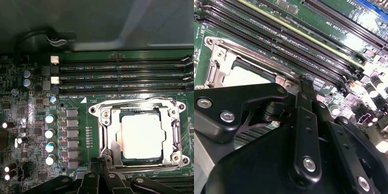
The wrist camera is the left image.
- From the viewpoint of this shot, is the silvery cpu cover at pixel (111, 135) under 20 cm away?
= Yes.
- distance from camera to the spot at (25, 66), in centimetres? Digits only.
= 16.6
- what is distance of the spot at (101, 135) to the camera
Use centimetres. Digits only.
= 16.2
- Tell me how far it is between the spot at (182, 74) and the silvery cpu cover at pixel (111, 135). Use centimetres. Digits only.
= 9.9
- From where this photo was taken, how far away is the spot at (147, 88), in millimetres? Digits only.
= 173
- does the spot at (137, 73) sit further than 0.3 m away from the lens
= No.
